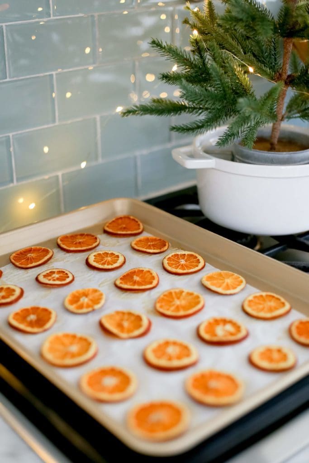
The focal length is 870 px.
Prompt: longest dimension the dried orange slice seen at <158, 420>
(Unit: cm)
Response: 7

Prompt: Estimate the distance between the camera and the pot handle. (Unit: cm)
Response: 126

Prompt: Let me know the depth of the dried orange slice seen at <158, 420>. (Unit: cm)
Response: 97

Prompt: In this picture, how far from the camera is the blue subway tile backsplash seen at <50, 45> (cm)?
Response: 132

